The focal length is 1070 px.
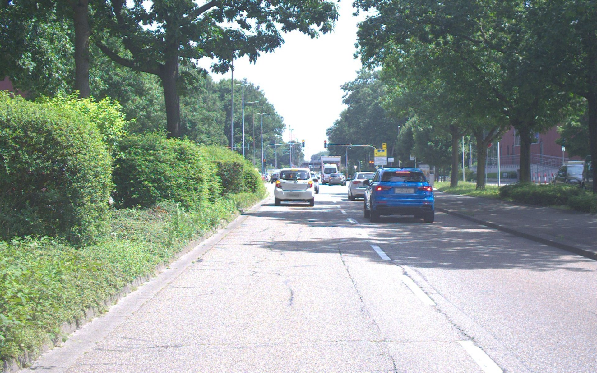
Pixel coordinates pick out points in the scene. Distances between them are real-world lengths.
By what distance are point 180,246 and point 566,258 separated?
22.2ft

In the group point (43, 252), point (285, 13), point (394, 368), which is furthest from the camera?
point (285, 13)

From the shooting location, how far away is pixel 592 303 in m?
12.5

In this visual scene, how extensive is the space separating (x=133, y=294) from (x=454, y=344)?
14.4 feet

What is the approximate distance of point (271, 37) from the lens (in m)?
38.3

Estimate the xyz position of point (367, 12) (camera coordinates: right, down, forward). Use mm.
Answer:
(2309, -5533, 34860)

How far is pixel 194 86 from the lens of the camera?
121ft

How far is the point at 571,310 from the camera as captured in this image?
11.8 meters

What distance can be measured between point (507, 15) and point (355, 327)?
27601 millimetres

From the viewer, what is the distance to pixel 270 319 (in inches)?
424

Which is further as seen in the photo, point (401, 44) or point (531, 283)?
point (401, 44)

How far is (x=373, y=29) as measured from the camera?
33.8m

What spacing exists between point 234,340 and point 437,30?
31699 mm

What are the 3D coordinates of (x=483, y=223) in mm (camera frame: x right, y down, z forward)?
(5365, 1164, 30607)

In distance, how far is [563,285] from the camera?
47.6 ft

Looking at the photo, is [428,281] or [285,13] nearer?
[428,281]

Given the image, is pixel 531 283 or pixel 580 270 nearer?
pixel 531 283

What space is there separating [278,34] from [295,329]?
29.0m

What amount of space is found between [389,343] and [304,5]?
88.6ft

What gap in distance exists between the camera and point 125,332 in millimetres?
9949

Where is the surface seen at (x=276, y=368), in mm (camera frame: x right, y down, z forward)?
(-154, 1416, 8164)

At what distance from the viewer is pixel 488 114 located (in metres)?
48.7

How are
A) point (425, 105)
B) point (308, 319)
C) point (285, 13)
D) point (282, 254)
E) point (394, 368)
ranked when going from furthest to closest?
point (425, 105) > point (285, 13) > point (282, 254) > point (308, 319) > point (394, 368)
